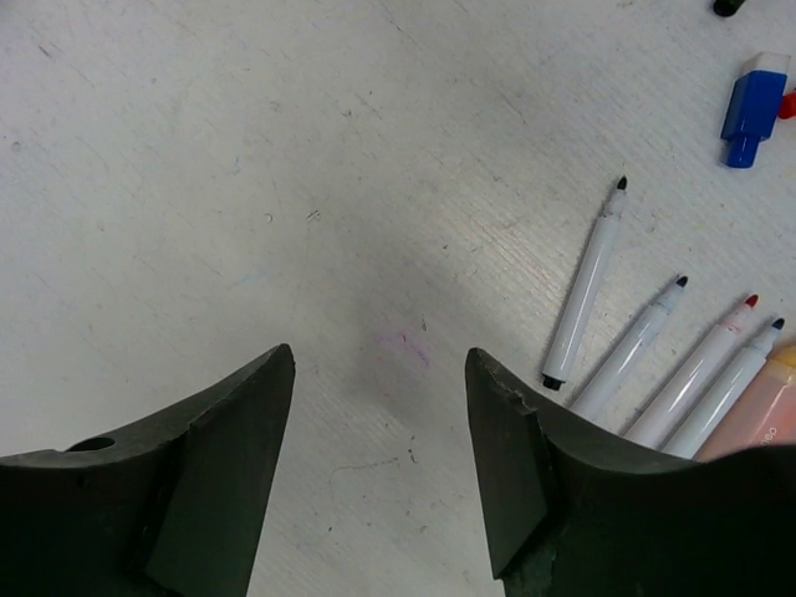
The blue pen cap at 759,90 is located seventeen centimetres from the end effector's fingertips.
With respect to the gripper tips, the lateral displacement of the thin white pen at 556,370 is seven centimetres right.
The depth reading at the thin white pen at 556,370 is twenty centimetres.
